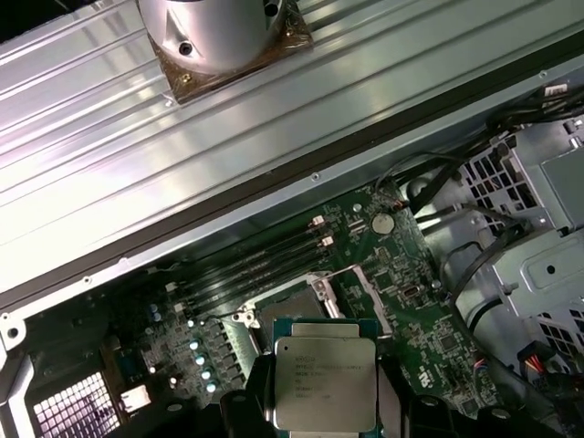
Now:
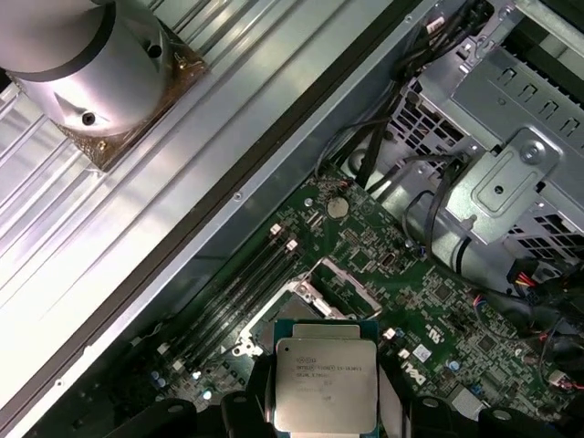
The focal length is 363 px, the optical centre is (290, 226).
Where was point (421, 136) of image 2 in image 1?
[490, 189]
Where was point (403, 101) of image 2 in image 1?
[490, 150]
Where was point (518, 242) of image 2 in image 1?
[539, 325]
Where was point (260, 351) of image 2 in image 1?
[258, 326]
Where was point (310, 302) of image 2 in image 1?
[322, 300]
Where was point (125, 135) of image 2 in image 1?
[210, 77]
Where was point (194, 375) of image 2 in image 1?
[189, 323]
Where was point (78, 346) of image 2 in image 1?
[115, 254]
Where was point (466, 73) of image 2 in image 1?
[575, 148]
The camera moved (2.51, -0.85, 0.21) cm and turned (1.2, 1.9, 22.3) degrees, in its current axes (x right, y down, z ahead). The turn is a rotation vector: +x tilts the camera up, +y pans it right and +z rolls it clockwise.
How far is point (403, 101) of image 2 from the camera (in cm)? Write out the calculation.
Same point in image 1: (490, 150)
Lens distortion: small
Corrected for the turn = (490, 150) rotated by (-1.2, -1.9, -22.3) degrees = (433, 93)
Parallax in x = 433 - 403 = 30 px
Pixels from centre = 433 - 290 = 143 px
Depth = (focal length * move right - pixels from centre * move ahead) / parallax = (363 * 2.51 - 143 * 0.21) / 30 = (911.13 - 30.03) / 30 = 881.1 / 30 = 29.4 cm
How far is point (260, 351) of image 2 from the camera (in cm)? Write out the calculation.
Same point in image 1: (258, 326)
Lens distortion: small
Corrected for the turn = (258, 326) rotated by (-1.2, -1.9, -22.3) degrees = (288, 341)
Parallax in x = 288 - 260 = 28 px
Pixels from centre = 288 - 290 = -2 px
Depth = (focal length * move right - pixels from centre * move ahead) / parallax = (363 * 2.51 - (-2) * 0.21) / 28 = (911.13 - (-0.42)) / 28 = 911.55 / 28 = 32.6 cm
